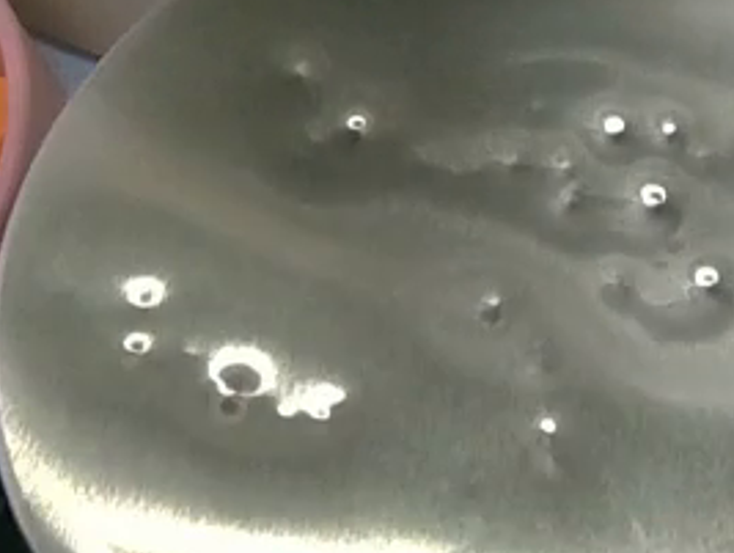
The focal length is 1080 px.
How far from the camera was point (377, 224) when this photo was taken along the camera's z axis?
0.274ft

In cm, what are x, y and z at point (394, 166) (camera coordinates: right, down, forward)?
(0.2, -0.9, 8.5)

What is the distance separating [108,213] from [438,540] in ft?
0.117

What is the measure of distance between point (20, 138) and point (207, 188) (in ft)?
0.159

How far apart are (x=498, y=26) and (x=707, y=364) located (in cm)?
3.4

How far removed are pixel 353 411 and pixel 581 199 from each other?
0.024 m

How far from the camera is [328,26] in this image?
9.2 centimetres

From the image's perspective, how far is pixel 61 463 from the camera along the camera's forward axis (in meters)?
0.078

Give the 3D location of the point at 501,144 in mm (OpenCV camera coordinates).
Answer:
(11, -11, 85)

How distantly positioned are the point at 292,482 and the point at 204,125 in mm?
30

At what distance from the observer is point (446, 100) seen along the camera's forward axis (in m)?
0.087

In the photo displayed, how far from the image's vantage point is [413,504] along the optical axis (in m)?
0.074

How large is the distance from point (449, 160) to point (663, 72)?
0.065ft

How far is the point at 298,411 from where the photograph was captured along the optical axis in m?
0.078

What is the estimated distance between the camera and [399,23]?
91 millimetres

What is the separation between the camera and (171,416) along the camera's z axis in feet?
0.257

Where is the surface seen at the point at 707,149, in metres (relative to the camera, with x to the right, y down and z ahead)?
(0.027, -0.010, 0.084)

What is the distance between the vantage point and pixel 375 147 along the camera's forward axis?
0.283 feet
